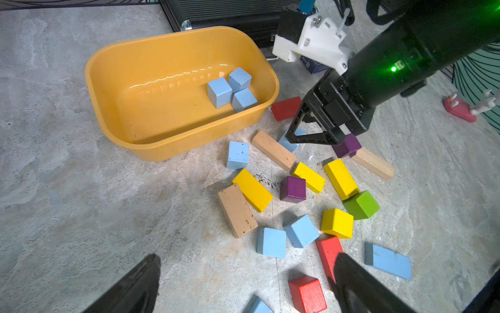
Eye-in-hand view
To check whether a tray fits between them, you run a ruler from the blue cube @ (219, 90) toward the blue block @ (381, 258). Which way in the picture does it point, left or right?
Right.

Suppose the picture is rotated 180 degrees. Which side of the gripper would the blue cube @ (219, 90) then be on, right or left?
Right.

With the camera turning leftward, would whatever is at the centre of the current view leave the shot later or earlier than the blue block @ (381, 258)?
Later.

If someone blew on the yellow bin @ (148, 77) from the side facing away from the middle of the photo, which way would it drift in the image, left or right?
Right.

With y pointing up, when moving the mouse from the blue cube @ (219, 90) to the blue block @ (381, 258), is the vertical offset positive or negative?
Negative.

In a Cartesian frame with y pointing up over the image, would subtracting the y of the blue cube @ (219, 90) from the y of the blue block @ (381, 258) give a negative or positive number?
Negative.

